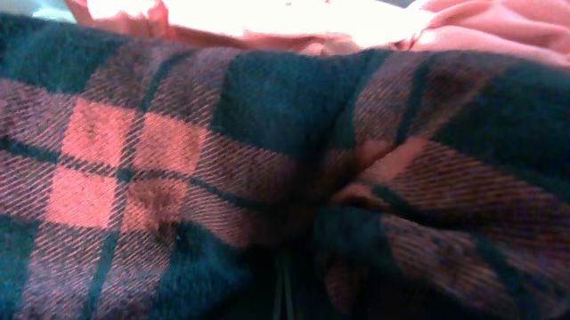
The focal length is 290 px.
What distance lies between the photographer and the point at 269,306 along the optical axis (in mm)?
57

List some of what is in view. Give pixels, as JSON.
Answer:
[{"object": "plaid cloth", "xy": [134, 152]}, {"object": "pink cloth", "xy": [462, 26]}]
